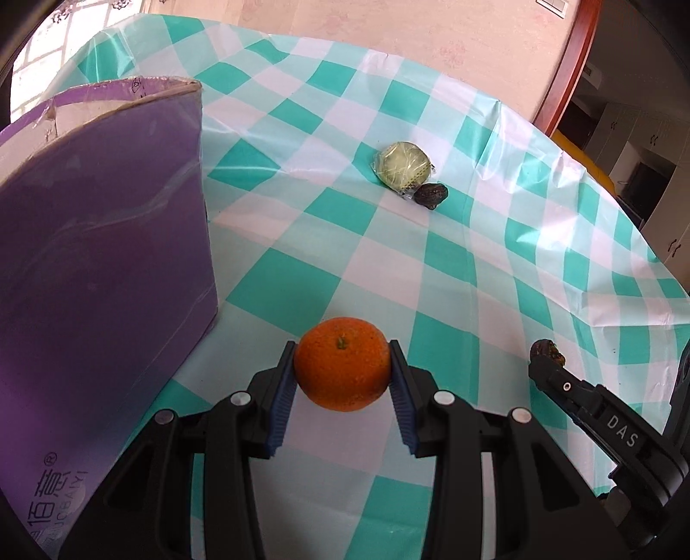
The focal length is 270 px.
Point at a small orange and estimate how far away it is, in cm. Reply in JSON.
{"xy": [343, 356], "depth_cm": 9.6}
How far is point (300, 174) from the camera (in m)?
0.265
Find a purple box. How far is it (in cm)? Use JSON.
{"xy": [123, 197], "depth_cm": 4.6}
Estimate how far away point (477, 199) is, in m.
0.317
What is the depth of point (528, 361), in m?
0.178
